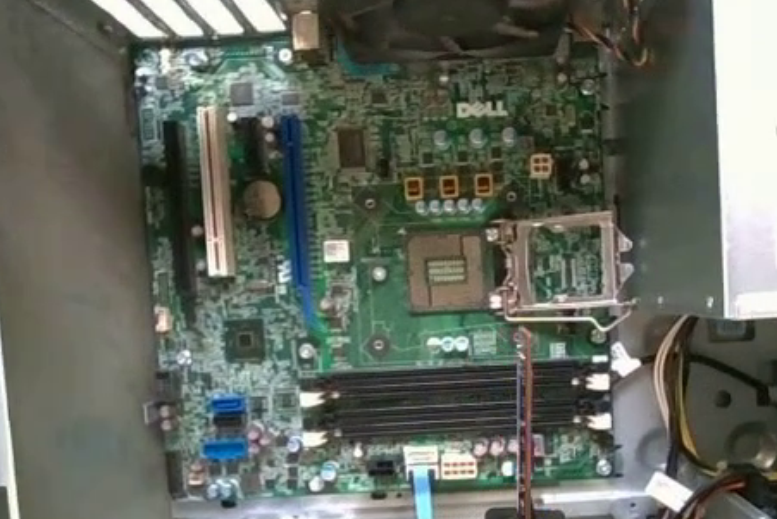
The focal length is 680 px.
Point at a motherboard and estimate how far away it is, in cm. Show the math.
Position in the image: (362, 226)
Opposite edges: (153, 276), (615, 257)
Size in the image = √((615 - 153)² + (276 - 257)²) = 462 px
Actual size ≈ 24.4 cm
Depth = focal length · actual size / size in the image = 680 · 24.4 / 462 = 35.9 cm
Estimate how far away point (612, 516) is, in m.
0.371
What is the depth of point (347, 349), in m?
0.368
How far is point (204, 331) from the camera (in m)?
0.366
